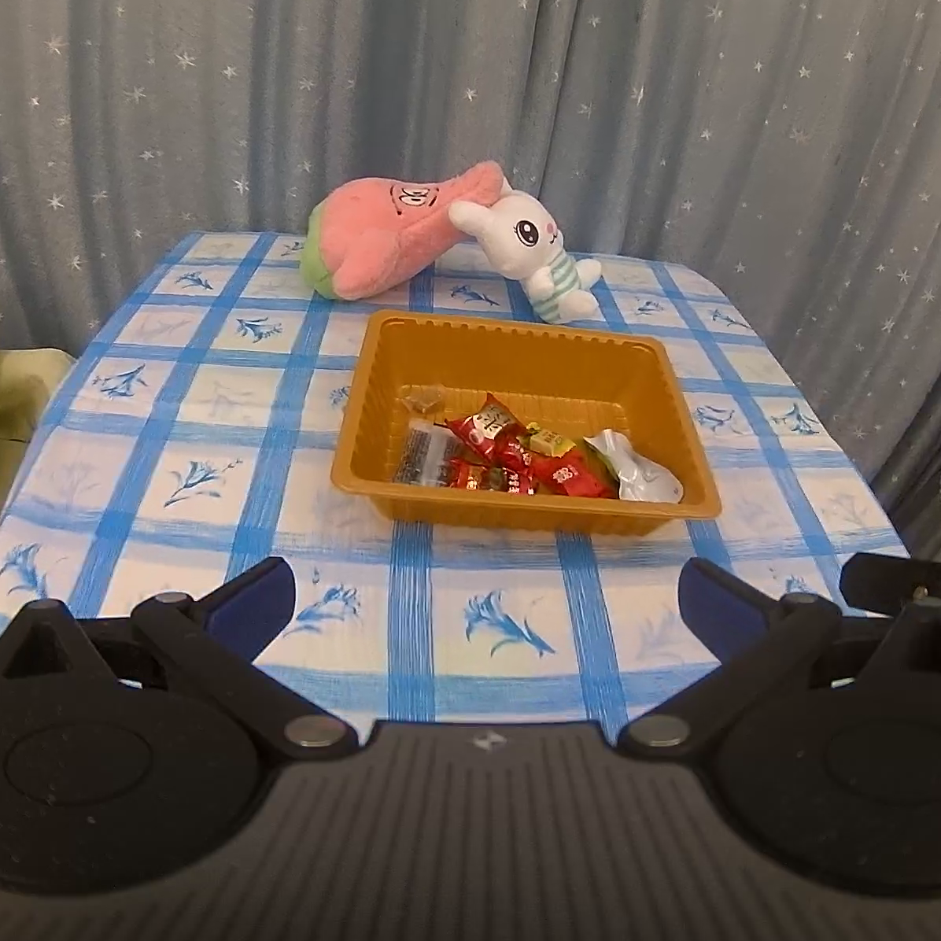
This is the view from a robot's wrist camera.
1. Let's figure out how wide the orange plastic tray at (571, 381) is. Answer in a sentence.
The width of the orange plastic tray at (571, 381) is 27.0 centimeters.
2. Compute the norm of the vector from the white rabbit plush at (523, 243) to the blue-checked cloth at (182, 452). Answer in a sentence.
The distance from the white rabbit plush at (523, 243) to the blue-checked cloth at (182, 452) is 38.8 centimeters.
